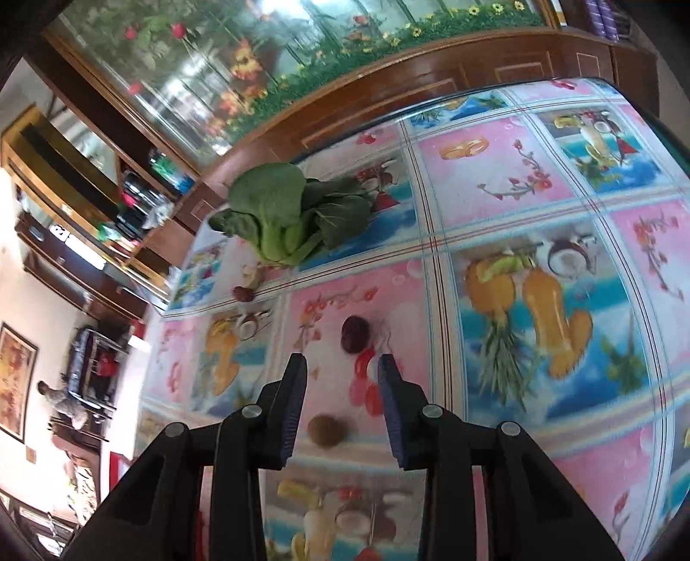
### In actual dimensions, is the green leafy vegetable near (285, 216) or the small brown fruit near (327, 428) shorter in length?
The small brown fruit

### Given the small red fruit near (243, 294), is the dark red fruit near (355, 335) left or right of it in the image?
Right

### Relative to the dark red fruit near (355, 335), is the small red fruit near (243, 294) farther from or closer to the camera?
Farther

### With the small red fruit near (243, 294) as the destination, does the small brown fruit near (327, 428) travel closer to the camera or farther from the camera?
Farther

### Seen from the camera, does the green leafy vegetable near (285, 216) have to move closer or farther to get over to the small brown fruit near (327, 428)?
Closer

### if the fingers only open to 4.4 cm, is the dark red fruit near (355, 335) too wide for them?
No

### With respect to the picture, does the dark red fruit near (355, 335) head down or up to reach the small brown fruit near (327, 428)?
Down

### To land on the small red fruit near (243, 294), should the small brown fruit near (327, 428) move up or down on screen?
Up

